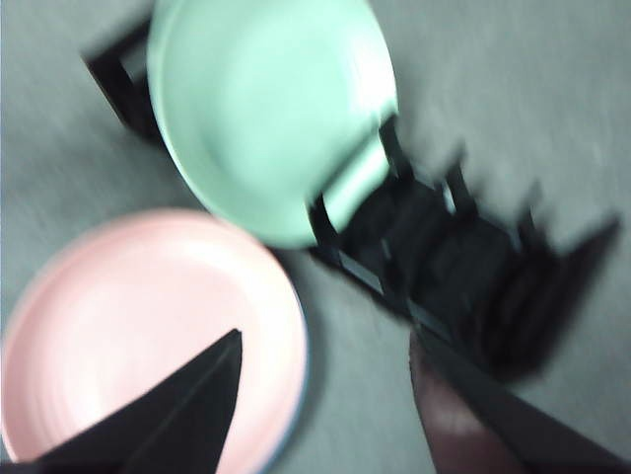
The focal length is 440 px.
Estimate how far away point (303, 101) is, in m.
0.352
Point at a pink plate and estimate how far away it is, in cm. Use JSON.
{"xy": [152, 286], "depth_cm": 34.8}
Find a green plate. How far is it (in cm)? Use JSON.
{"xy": [274, 91], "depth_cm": 33.7}
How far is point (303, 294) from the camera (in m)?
0.352
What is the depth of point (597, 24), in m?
0.477
